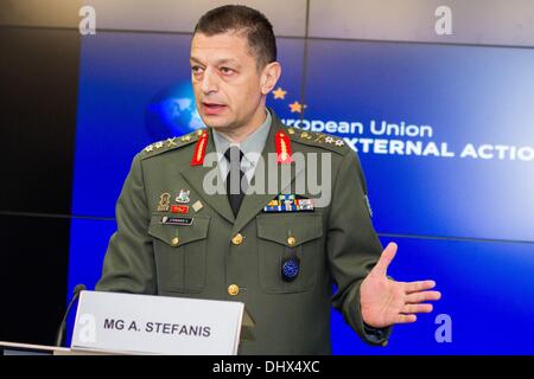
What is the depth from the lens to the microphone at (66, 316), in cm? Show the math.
Edges: (81, 284), (55, 345)
Physical size across the view ~ 12.3 cm
Size in pixels = sqrt((81 - 55)**2 + (345 - 284)**2) = 66 px
Focal length ~ 1460 px
Distance from the camera = focal length * physical size / size in pixels = 1460 * 12.3 / 66 = 272.1 cm
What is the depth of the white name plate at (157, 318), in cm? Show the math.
Edges: (74, 319), (241, 332)
Physical size across the view ~ 27.5 cm
Size in pixels = sqrt((241 - 74)**2 + (332 - 319)**2) = 168 px
Distance from the camera = focal length * physical size / size in pixels = 1460 * 27.5 / 168 = 239.0 cm
